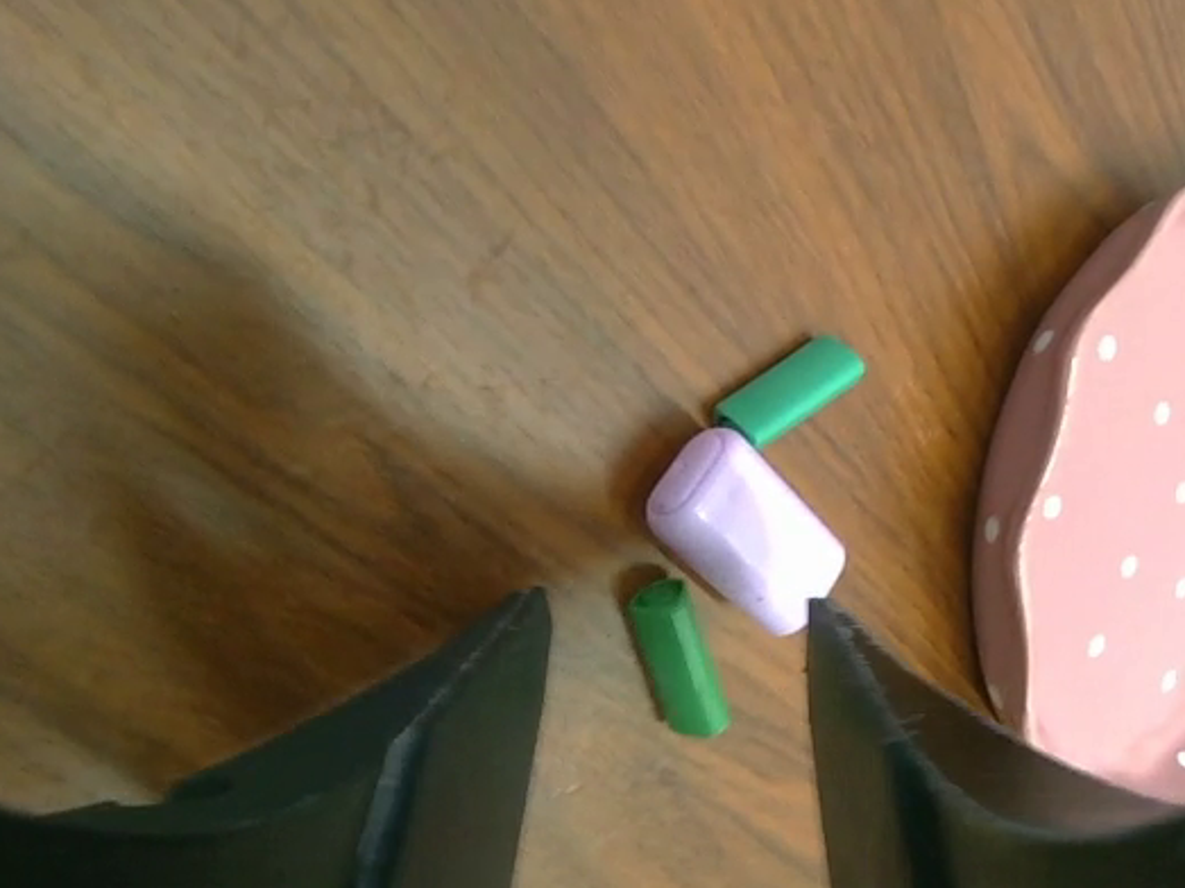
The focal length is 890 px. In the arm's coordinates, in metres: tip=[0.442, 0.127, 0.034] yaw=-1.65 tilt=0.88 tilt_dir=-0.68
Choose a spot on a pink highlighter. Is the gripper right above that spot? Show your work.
Pink highlighter: at (726, 513)
Going straight down, the gripper lands at: (614, 584)
Gap right in the picture ≈ 0.013 m
Gap up in the picture ≈ 0.015 m
Picture right, in the arm's axes = (cos(yaw), sin(yaw)) = (cos(-1.65), sin(-1.65)) = (-0.079, -0.997)
Picture up, in the arm's axes = (-sin(yaw), cos(yaw)) = (0.997, -0.079)
Move = gap right * picture right + gap up * picture up = 0.013 * (-0.079, -0.997) + 0.015 * (0.997, -0.079) = (0.014, -0.014) m
Goal = tip + move = (0.442, 0.127) + (0.014, -0.014) = (0.456, 0.113) m
Length of the move = sqrt(0.014^2 + (-0.014)^2) = 0.01980 m
Lined up (within 0.02 m)? 0.01980 < 0.02, so yes
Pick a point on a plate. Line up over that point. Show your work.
Plate: at (1174, 485)
Going straight down, the gripper lands at: (614, 584)
Gap right in the picture ≈ 0.181 m
Gap up in the picture ≈ 0.003 m
Picture right, in the arm's axes = (cos(yaw), sin(yaw)) = (cos(-1.65), sin(-1.65)) = (-0.079, -0.997)
Picture up, in the arm's axes = (-sin(yaw), cos(yaw)) = (0.997, -0.079)
Move = gap right * picture right + gap up * picture up = 0.181 * (-0.079, -0.997) + 0.003 * (0.997, -0.079) = (-0.011, -0.181) m
Goal = tip + move = (0.442, 0.127) + (-0.011, -0.181) = (0.431, -0.054) m
Length of the move = sqrt((-0.011)^2 + (-0.181)^2) = 0.181 m
Lined up already (within 0.02 m)? 0.181 >= 0.02, so no
